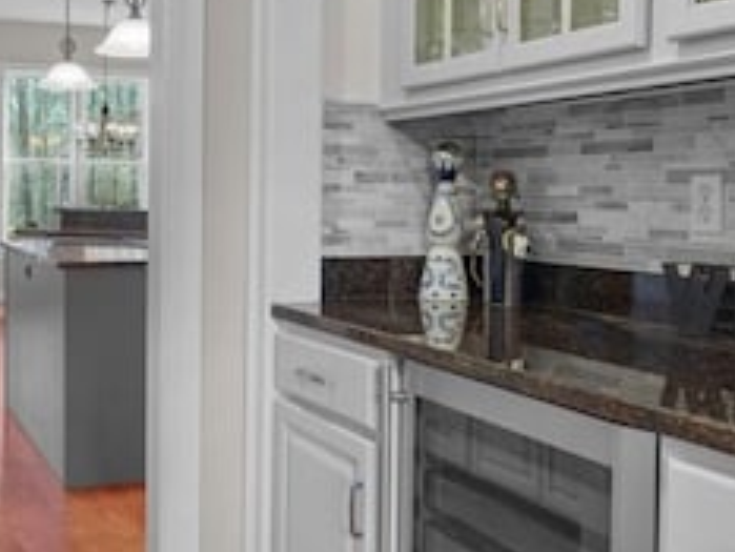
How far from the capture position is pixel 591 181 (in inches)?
86.1

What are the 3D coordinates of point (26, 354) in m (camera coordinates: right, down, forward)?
(-1.59, 0.37, 4.20)

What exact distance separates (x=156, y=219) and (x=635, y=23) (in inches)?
43.6

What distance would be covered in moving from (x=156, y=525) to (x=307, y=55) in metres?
1.16

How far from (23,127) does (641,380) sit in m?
8.63

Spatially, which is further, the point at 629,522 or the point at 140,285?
the point at 140,285

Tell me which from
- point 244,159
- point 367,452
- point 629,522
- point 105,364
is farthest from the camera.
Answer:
point 105,364

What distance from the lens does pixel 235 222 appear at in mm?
2206

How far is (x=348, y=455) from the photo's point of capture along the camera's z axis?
1916 mm

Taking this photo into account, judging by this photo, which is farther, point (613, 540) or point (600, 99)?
point (600, 99)

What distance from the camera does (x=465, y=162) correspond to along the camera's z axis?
2419mm

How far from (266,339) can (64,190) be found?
7.79 m

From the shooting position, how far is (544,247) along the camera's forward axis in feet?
7.60

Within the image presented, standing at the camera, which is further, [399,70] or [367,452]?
[399,70]

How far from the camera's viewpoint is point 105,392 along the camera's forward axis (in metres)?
3.59

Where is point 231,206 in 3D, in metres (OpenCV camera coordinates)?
(-0.33, -0.17, 2.20)

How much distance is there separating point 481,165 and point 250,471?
95 cm

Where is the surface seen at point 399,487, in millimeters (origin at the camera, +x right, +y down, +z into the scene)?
(42, 379, 1806)

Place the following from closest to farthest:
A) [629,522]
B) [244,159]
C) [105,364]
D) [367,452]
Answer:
[629,522], [367,452], [244,159], [105,364]

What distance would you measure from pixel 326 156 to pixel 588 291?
66 cm

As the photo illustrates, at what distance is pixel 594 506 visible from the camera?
4.64ft

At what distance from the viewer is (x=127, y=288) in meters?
3.62

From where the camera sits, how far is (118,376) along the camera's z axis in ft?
11.8
